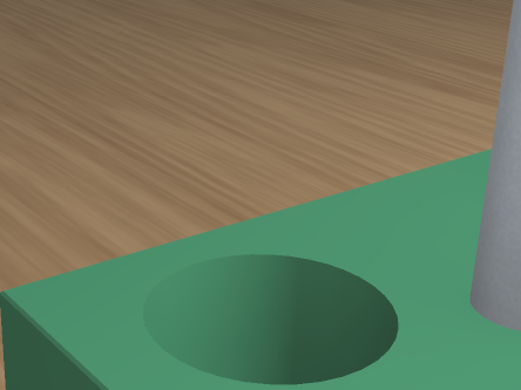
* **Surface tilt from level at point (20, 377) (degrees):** 90
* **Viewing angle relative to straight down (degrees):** 68
